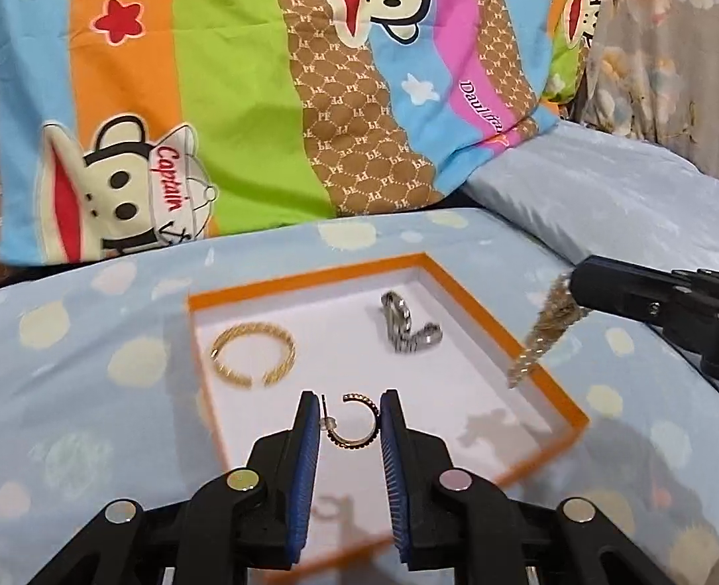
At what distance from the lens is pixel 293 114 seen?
46.9 centimetres

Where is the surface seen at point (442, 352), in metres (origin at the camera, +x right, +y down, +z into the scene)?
(0.063, 0.045, 0.302)

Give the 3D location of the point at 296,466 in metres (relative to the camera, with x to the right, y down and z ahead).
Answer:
(-0.014, 0.038, 0.083)

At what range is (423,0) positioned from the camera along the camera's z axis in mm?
545

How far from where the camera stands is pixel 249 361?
274mm

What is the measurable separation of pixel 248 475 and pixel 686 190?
3.254 ft

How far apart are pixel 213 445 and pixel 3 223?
14.59 inches

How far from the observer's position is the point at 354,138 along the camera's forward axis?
52.0cm

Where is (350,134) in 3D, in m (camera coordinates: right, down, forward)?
(-0.011, -0.210, 0.516)

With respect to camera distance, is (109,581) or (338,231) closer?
(109,581)

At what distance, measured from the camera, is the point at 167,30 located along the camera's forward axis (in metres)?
0.381

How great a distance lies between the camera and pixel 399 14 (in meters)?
0.538

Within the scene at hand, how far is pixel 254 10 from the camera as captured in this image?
43.1 cm

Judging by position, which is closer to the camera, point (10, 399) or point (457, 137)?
point (10, 399)

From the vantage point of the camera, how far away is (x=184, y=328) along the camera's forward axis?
29.2 centimetres

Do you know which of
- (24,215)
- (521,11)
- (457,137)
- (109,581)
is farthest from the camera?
(521,11)

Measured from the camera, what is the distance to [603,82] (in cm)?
91.5

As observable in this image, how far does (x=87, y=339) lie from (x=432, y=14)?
679 millimetres

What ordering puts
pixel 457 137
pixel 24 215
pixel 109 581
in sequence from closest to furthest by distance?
pixel 109 581
pixel 24 215
pixel 457 137

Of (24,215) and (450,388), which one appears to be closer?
(450,388)

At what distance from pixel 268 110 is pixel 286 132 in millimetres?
37

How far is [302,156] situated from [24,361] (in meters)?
0.390
